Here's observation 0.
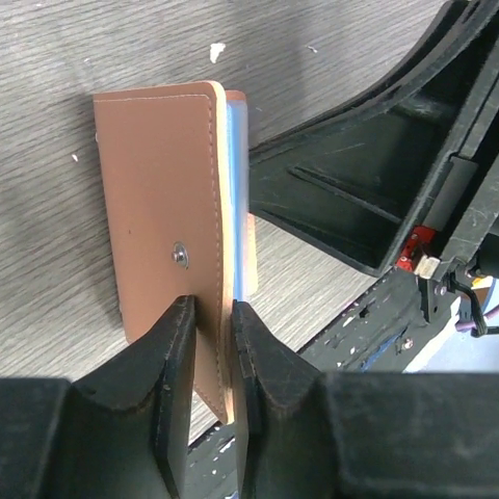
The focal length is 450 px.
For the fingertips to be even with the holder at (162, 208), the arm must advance 2.3 cm.
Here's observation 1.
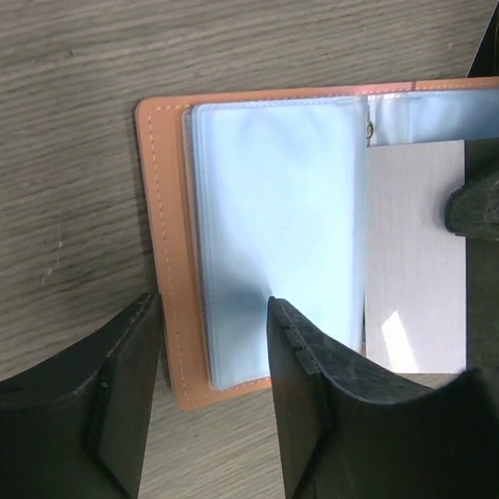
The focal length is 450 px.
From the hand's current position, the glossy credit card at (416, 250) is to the right.
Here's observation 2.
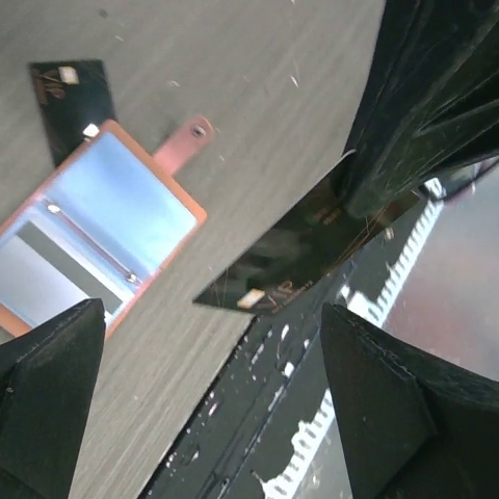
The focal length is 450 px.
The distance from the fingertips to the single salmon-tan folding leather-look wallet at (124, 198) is 19.9 cm.
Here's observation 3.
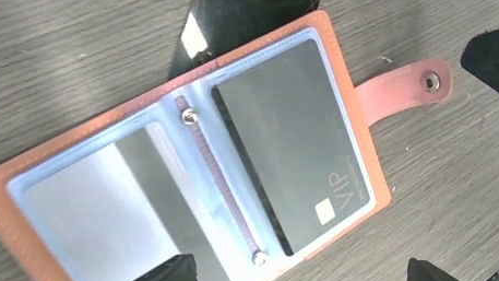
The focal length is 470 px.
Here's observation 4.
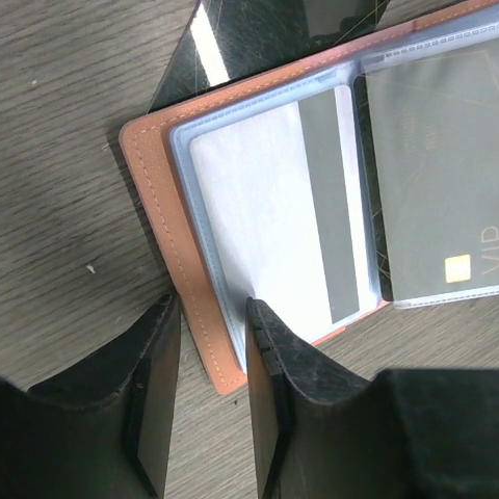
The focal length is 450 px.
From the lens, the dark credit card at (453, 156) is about 14.1 cm away.
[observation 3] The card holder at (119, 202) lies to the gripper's left.
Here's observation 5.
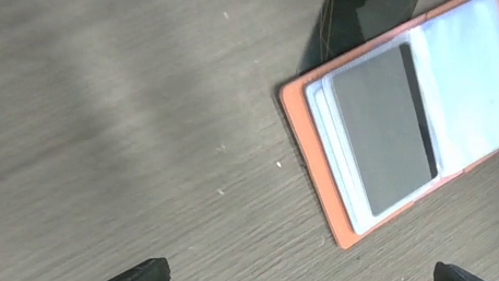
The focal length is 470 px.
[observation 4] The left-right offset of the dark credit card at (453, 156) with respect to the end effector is 7.8 cm to the right.
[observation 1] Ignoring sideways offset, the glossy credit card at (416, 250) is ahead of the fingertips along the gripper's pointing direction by 2.4 cm.
